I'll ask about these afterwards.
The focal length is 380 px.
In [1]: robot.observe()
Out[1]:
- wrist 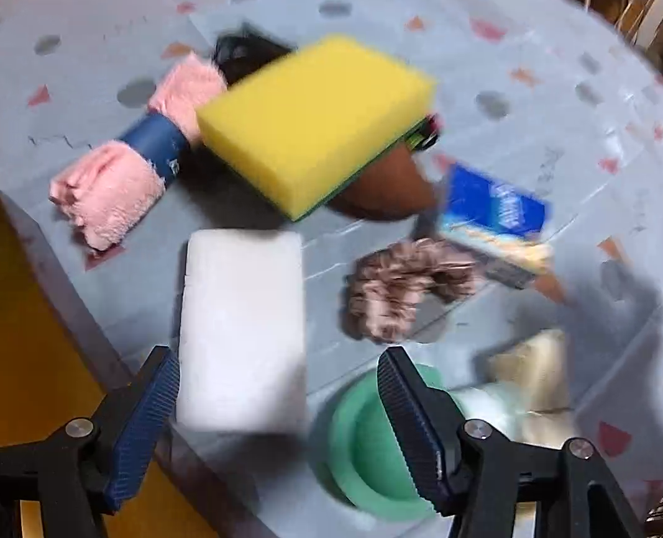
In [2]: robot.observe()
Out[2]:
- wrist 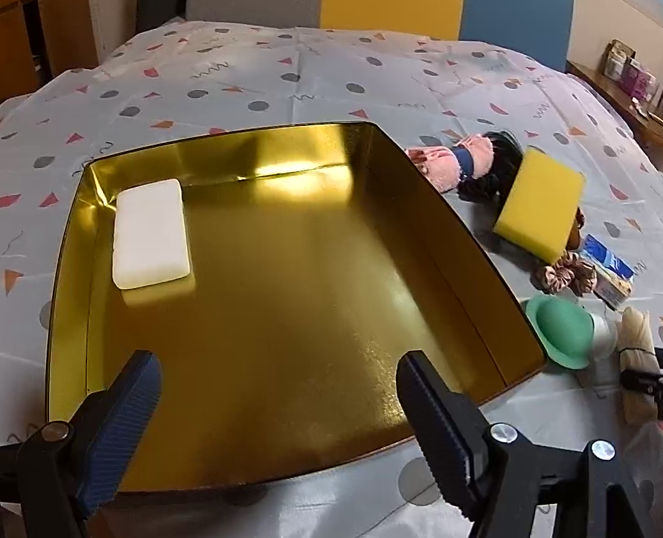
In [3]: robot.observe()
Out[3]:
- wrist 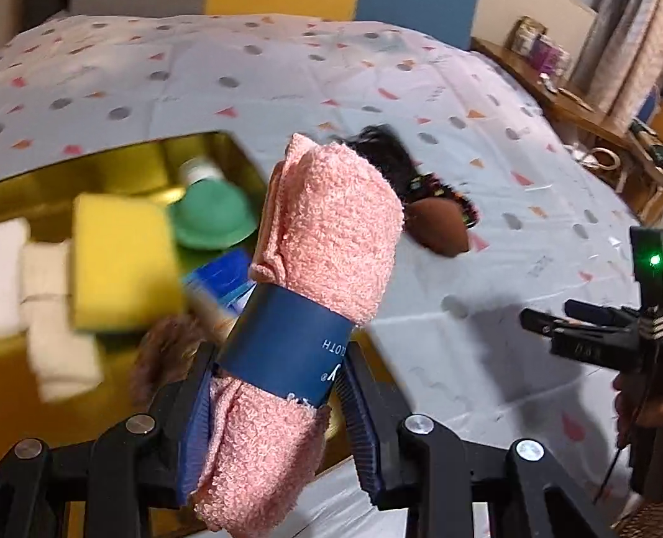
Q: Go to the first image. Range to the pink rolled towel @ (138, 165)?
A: 16.8cm
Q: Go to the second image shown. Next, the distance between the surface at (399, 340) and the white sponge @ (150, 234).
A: 19.7cm
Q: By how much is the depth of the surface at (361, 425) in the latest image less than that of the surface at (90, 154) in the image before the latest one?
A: 27.4cm
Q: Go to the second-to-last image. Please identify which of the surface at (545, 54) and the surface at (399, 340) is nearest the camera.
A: the surface at (399, 340)
